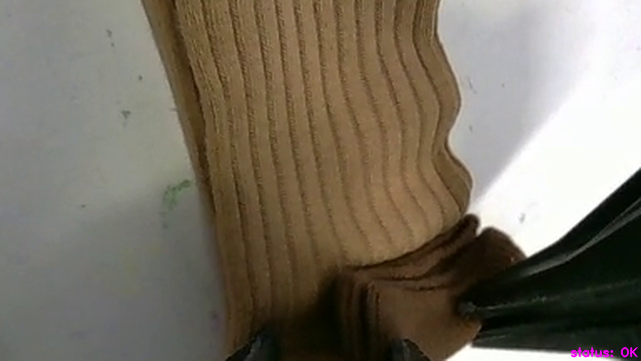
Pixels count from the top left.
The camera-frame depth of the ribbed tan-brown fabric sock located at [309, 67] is 5.6 in.
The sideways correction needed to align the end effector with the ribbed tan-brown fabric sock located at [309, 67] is 0.2 in to the left.
